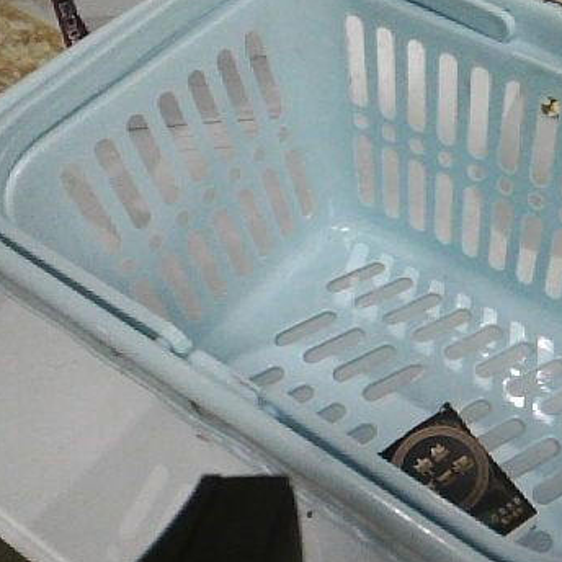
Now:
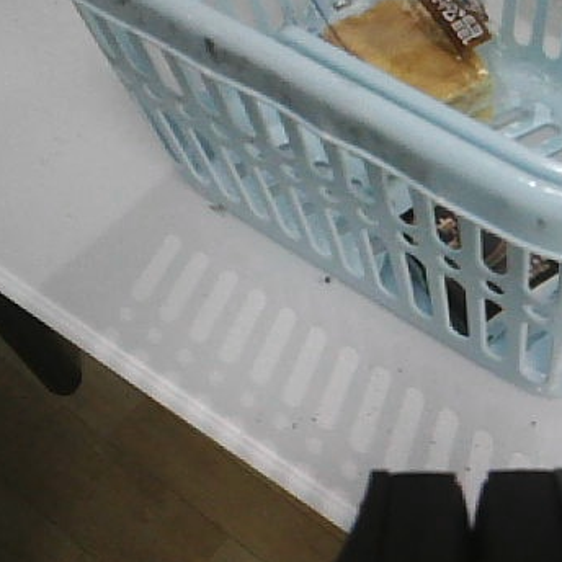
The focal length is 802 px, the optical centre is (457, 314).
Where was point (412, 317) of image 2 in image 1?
[392, 560]
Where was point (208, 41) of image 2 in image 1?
[194, 404]
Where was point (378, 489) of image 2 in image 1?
on the gripper
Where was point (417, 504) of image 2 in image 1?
on the gripper
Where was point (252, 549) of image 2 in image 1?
out of view
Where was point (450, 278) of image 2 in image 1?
hidden
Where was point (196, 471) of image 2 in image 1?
out of view
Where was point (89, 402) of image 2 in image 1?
hidden
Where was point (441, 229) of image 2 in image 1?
hidden
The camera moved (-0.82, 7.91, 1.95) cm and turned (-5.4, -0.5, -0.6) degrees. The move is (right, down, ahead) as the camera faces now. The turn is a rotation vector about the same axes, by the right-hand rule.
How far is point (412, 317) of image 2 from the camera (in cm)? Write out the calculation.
In image 1: (392, 560)
Lens distortion: small
With the camera's turn undone = (392, 560) rotated by (5.4, 0.5, 0.6) degrees = (398, 479)
Shift in y = 479 − 317 = 162 px
Pixels from centre = 479 − 314 = 165 px
Depth = (focal length × move down − pixels from centre × move ahead) / shift = (802 × 7.91 − 165 × 1.95) / 162 = (6343.82 − 321.75) / 162 = 6022.07 / 162 = 37.2 cm
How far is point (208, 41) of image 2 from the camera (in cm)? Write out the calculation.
In image 1: (194, 404)
Lens distortion: small
With the camera's turn undone = (194, 404) rotated by (5.4, 0.5, 0.6) degrees = (203, 325)
Shift in y = 325 − 41 = 284 px
Pixels from centre = 325 − 314 = 11 px
Depth = (focal length × move down − pixels from centre × move ahead) / shift = (802 × 7.91 − 11 × 1.95) / 284 = (6343.82 − 21.45) / 284 = 6322.37 / 284 = 22.3 cm
